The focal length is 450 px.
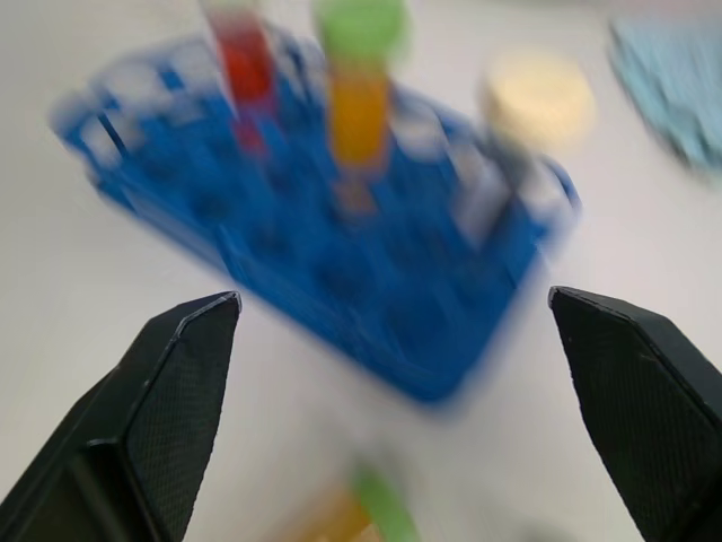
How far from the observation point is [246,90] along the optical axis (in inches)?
9.06

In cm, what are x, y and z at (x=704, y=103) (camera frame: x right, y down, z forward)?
(24.1, -11.4, 30.3)

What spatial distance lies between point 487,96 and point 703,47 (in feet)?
0.954

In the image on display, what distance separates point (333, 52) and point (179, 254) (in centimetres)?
14.1

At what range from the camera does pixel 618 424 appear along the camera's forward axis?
75mm

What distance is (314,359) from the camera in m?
0.225

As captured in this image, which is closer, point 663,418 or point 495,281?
point 663,418

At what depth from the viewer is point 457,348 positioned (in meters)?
0.185

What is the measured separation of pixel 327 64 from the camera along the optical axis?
17.8 cm

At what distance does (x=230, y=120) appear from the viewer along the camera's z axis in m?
0.239

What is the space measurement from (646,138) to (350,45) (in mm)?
253

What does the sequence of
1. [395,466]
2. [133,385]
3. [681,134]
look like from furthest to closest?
[681,134] → [395,466] → [133,385]

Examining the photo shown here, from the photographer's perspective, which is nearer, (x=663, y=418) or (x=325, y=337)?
(x=663, y=418)

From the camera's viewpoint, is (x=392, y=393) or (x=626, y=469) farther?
(x=392, y=393)

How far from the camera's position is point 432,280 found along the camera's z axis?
20.2 cm

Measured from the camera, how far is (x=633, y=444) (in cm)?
7.1

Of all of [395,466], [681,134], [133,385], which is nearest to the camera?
[133,385]

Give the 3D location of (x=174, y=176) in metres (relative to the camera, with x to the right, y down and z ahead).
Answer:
(-0.090, -0.046, 0.223)

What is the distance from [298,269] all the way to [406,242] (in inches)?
2.06

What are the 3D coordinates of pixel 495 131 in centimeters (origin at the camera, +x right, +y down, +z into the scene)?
(5.2, -5.0, 16.4)

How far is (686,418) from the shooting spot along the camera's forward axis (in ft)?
0.198

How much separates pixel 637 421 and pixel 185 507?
0.073 meters

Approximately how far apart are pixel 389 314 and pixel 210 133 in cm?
13.4
